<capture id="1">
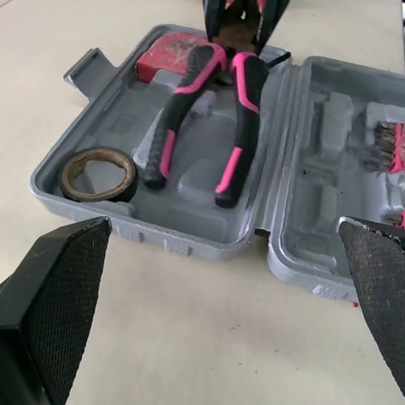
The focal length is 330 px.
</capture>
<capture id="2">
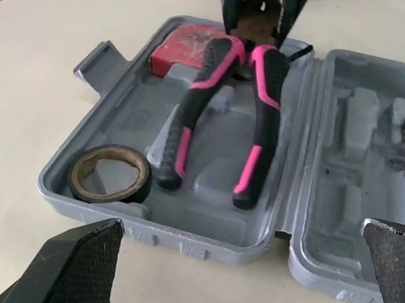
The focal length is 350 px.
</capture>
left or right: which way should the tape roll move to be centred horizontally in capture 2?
right
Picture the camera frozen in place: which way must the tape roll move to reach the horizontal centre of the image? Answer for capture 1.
right
